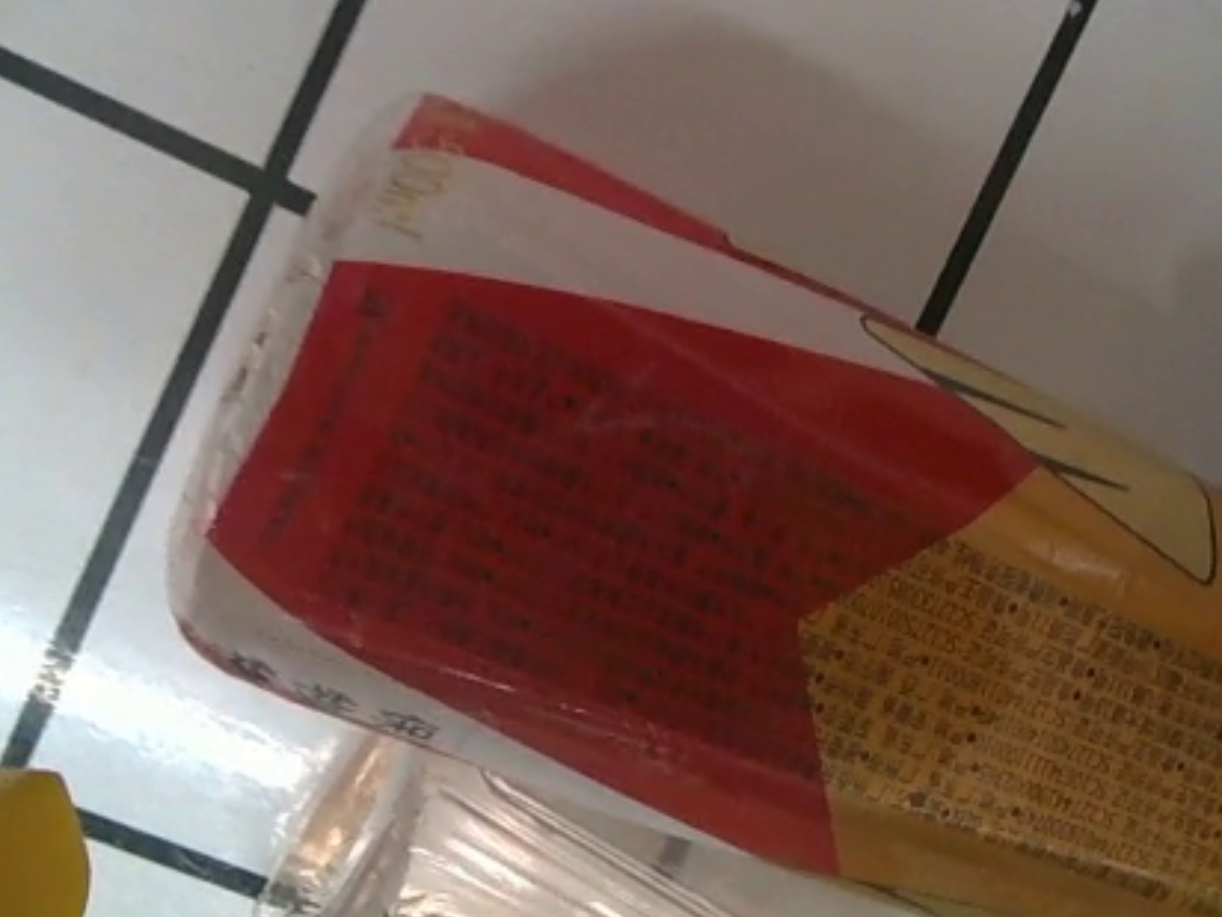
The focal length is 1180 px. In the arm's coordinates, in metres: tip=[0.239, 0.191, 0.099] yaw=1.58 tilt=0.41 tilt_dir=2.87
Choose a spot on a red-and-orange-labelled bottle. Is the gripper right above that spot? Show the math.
Red-and-orange-labelled bottle: pixel (775, 651)
Where the gripper would land: (622, 725)
Error right in the picture ~ 0.015 m
Error up in the picture ~ 0.007 m
Picture right, in the arm's axes = (cos(yaw), sin(yaw)) = (cos(1.58), sin(1.58)) = (-0.009, 1.000)
Picture up, in the arm's axes = (-sin(yaw), cos(yaw)) = (-1.000, -0.009)
Move = error right * picture right + error up * picture up = 0.015 * (-0.009, 1.000) + 0.007 * (-1.000, -0.009) = (-0.007, 0.015) m
New position = tip + move = (0.239, 0.191) + (-0.007, 0.015) = (0.232, 0.206) m
Distance to move = sqrt((-0.007)**2 + 0.015**2) = 0.017 m
Lined up (within 0.02 m)? 0.017 < 0.02, so yes
